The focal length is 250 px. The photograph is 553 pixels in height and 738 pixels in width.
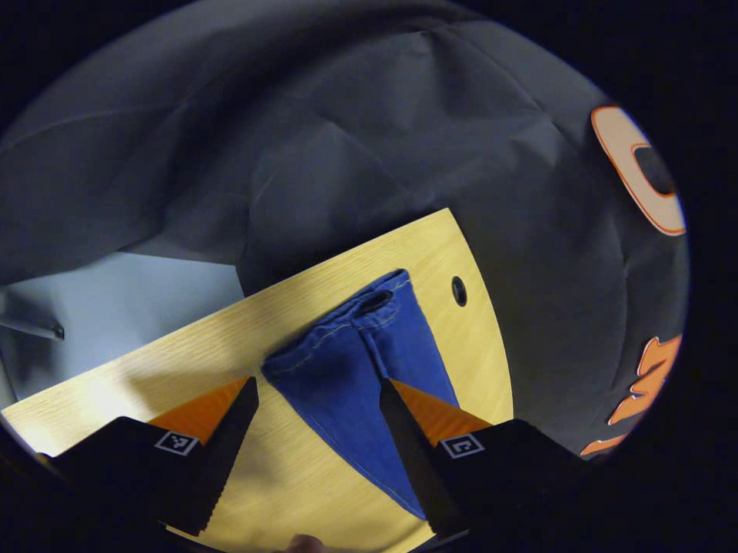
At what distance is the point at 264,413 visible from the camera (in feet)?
0.461

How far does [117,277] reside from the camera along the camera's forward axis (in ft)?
1.601

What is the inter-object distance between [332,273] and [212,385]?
0.486ft

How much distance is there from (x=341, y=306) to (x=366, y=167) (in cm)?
39.7

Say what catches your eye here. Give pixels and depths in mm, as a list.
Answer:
- jeans (360, 369): 208 mm

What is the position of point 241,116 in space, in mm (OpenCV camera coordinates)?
(-208, -334, 309)

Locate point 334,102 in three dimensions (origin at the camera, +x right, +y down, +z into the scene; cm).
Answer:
(-4.4, -37.3, 35.3)

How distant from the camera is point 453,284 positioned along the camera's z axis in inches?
16.20

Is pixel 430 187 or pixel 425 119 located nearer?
pixel 425 119

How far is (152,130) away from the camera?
0.608 ft

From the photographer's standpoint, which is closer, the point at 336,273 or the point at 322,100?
the point at 336,273

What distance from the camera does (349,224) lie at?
23.54 inches

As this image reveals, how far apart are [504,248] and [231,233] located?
741 millimetres

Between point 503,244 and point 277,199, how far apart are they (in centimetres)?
52.8

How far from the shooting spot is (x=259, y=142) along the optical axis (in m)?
0.403

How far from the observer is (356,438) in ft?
0.605

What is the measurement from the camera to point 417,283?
32.5 centimetres

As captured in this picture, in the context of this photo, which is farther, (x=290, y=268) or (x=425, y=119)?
(x=290, y=268)
